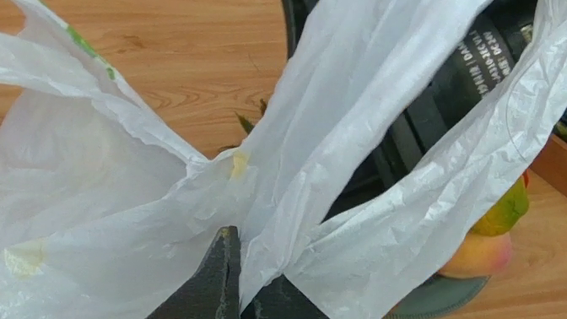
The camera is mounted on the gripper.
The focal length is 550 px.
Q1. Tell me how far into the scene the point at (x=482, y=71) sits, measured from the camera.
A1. 20.9 cm.

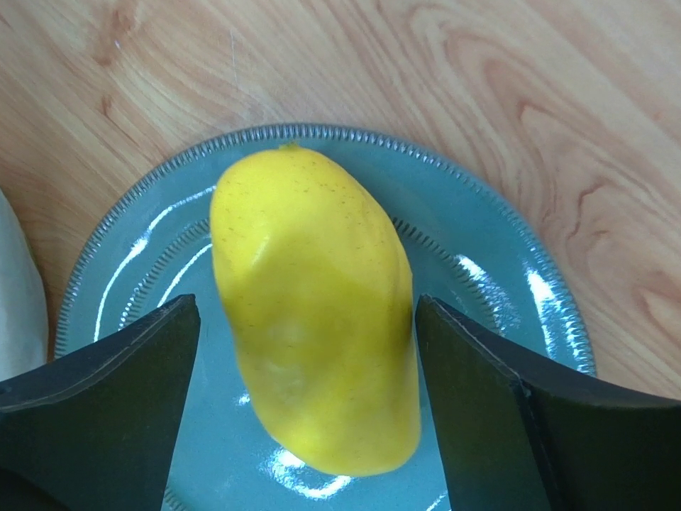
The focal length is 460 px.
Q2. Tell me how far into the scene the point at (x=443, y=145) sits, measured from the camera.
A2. 18.3 cm.

